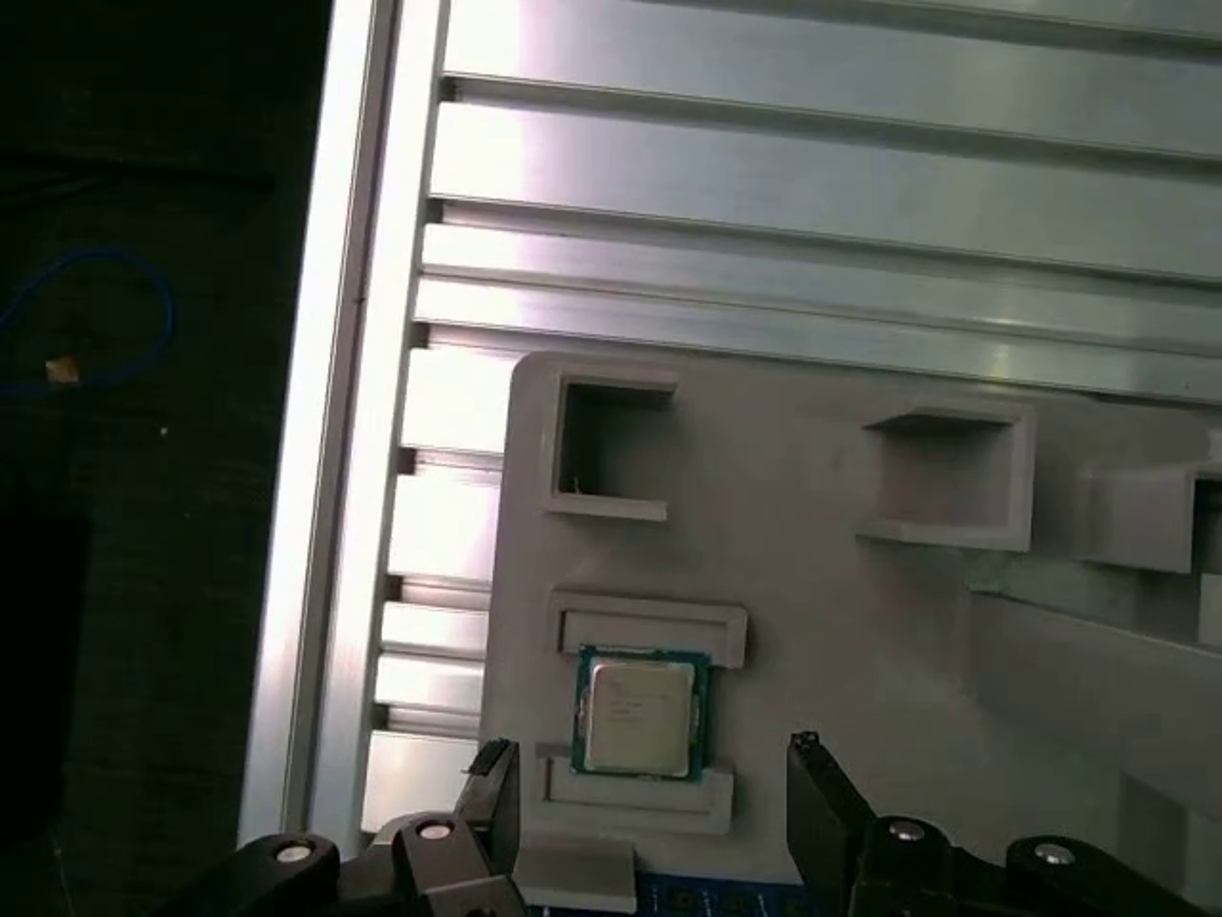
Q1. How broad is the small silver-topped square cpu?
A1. about 1.4 in

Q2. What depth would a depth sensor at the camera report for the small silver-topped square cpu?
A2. about 8.5 in

